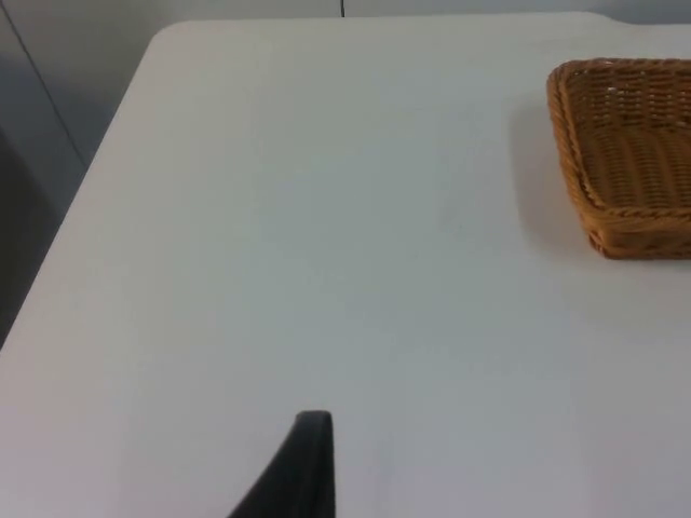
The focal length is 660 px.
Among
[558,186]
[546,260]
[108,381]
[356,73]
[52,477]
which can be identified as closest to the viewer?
[52,477]

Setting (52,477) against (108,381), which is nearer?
(52,477)

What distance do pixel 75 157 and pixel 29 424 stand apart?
61.5 centimetres

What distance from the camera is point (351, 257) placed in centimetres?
52.8

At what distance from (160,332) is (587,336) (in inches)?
12.08

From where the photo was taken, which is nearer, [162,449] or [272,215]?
[162,449]

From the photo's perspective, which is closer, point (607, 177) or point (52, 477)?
point (52, 477)

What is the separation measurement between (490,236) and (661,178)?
0.155 metres

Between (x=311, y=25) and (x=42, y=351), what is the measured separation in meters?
0.476

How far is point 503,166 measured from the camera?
0.586 m

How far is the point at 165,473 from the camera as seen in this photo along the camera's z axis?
1.373 ft

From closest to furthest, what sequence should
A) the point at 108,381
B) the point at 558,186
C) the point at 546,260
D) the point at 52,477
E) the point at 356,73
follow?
the point at 52,477
the point at 108,381
the point at 546,260
the point at 558,186
the point at 356,73

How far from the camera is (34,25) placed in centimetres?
81.4

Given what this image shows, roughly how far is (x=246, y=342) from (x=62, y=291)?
6.30 inches

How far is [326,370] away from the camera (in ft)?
1.509

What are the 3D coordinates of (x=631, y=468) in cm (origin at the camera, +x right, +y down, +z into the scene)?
(17.0, 12.0, 40.3)

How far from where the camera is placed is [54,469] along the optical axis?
42.4 centimetres

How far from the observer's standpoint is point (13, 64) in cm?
85.6

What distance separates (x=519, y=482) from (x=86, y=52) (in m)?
0.738

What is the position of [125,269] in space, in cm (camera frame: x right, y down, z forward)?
(-17.9, -0.1, 53.3)

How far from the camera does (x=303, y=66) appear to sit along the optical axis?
71.2 centimetres

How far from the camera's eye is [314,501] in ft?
0.433

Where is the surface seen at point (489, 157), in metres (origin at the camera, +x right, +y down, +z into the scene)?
(0.126, -0.102, 0.596)
